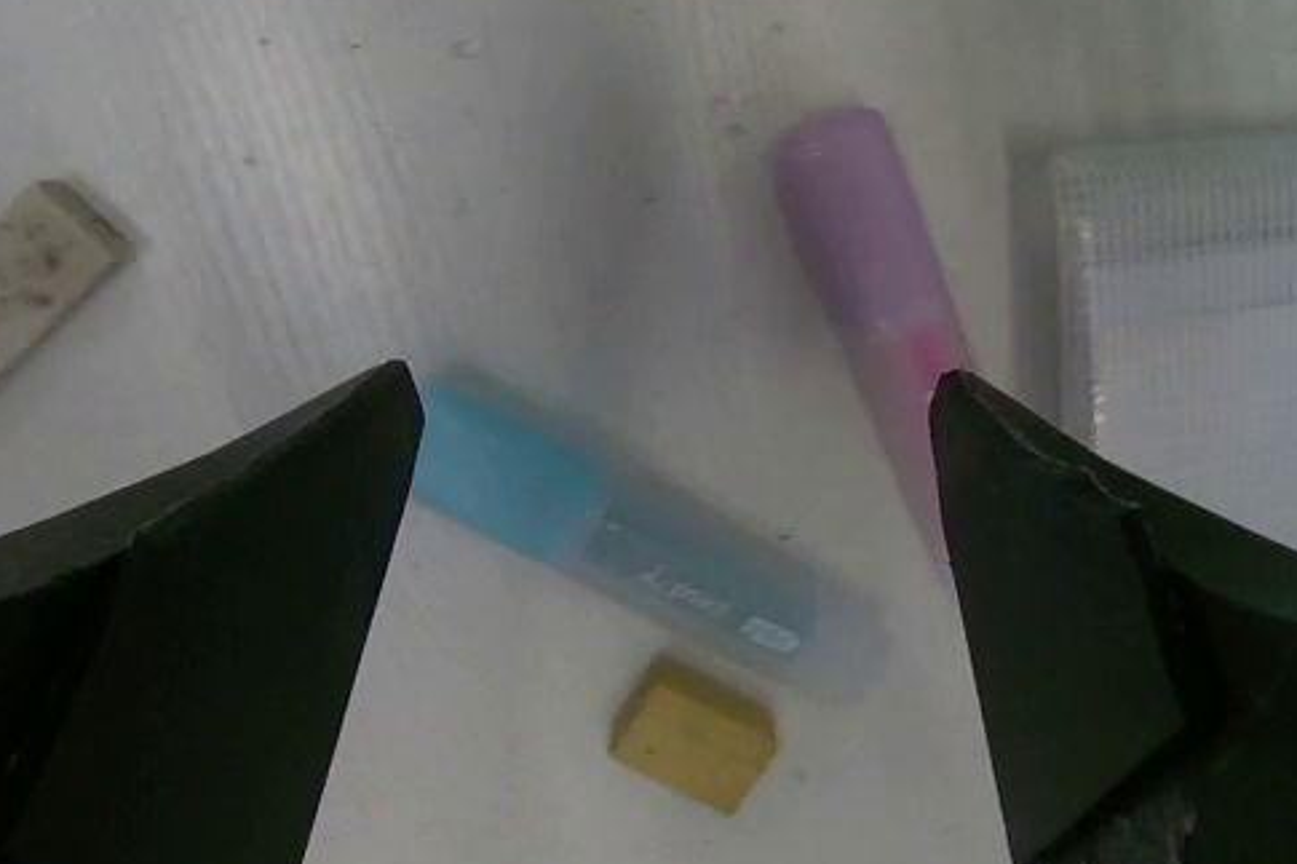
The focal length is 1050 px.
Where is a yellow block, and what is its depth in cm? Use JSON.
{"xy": [693, 731], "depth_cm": 23.0}
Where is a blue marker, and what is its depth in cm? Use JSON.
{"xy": [648, 544], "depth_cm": 21.7}
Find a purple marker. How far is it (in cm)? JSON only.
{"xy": [870, 284], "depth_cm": 21.3}
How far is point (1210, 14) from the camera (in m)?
0.221
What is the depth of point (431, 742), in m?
0.237
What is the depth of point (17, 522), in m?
0.219
